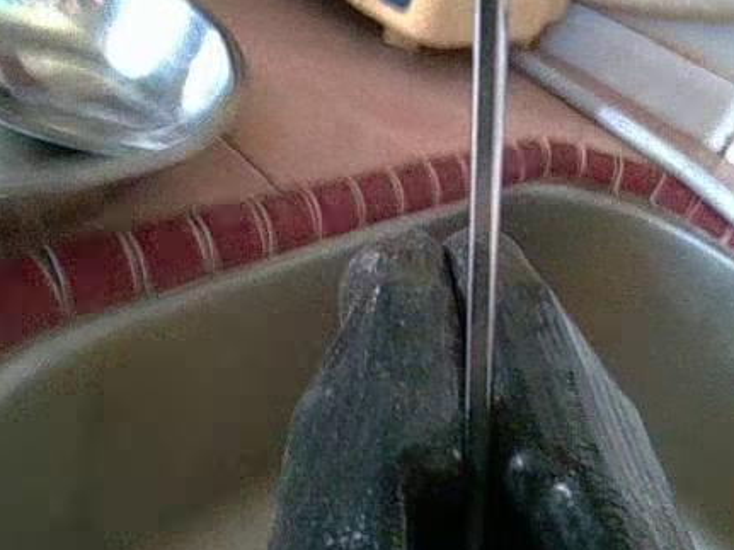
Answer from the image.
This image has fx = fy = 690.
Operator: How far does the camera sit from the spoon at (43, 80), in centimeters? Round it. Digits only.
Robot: 20
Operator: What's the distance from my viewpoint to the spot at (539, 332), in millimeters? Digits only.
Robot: 68
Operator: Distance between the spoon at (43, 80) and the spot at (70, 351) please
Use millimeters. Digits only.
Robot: 95
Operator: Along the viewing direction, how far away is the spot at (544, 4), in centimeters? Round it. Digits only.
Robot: 33
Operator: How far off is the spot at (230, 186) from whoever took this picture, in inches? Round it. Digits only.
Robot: 8
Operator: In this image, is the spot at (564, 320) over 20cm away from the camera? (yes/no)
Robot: No
